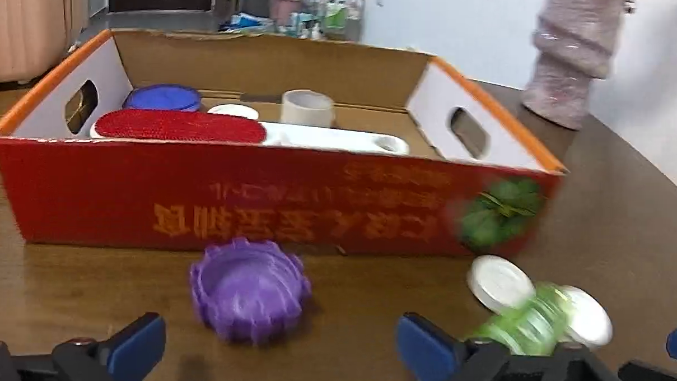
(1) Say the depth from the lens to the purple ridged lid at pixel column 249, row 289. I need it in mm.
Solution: 183 mm from the camera.
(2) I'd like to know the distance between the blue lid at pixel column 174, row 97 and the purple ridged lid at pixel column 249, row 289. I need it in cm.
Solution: Around 22.8 cm.
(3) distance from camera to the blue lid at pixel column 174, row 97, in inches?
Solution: Somewhere near 13.7 in.
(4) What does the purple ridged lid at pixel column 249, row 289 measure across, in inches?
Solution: 2.0 in wide.
